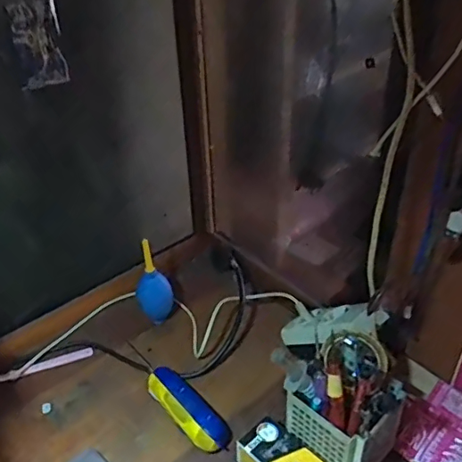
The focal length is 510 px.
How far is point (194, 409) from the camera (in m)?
0.569
